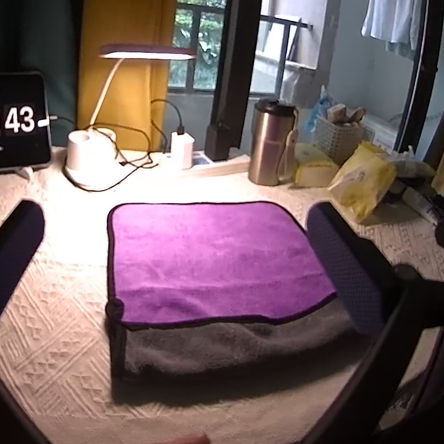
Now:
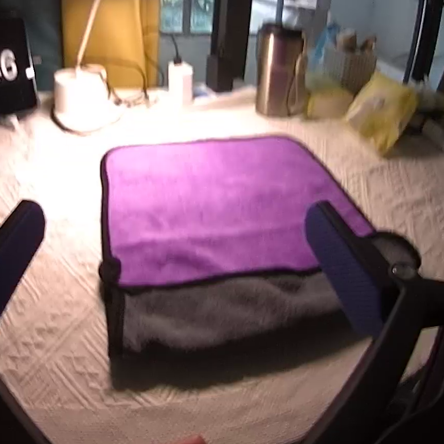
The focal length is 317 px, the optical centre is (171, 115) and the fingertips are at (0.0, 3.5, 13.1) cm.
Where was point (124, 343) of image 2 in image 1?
[125, 367]
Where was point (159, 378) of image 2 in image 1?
[152, 397]
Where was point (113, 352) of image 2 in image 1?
[115, 374]
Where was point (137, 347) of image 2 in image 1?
[135, 370]
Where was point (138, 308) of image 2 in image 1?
[137, 341]
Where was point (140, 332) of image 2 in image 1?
[138, 359]
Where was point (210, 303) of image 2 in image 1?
[196, 341]
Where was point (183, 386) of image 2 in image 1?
[170, 404]
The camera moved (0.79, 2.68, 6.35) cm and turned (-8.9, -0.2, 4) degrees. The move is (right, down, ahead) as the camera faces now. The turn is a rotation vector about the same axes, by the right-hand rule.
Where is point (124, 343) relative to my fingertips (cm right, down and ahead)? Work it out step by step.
Match in image 1: (125, 367)
Lens distortion: too large to triangulate
Estimated depth ≈ 17.7 cm
Right of the camera ≈ -3.3 cm
Down from the camera ≈ 15.9 cm
From the fingertips = (right, down, depth) - fingertips = (-3.3, 15.9, 17.7) - (0.0, 3.5, 13.1) = (-3.3, 12.4, 4.6) cm
Between the fingers? no
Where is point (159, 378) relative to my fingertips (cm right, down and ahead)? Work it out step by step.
Match in image 1: (152, 397)
Lens distortion: too large to triangulate
Estimated depth ≈ 17.0 cm
Right of the camera ≈ -0.9 cm
Down from the camera ≈ 19.1 cm
From the fingertips = (right, down, depth) - fingertips = (-0.9, 19.1, 17.0) - (0.0, 3.5, 13.1) = (-0.9, 15.6, 3.9) cm
Between the fingers? no
